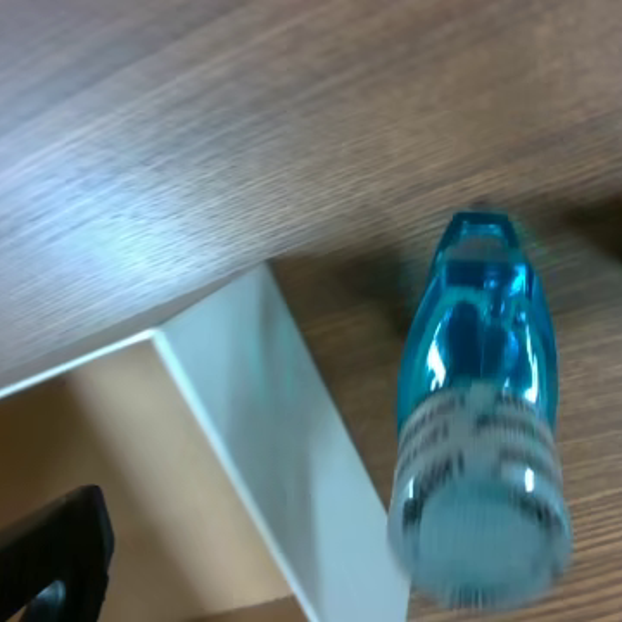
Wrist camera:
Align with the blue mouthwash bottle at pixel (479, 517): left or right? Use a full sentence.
To grasp the blue mouthwash bottle at pixel (479, 517), the jaws have to slide right.
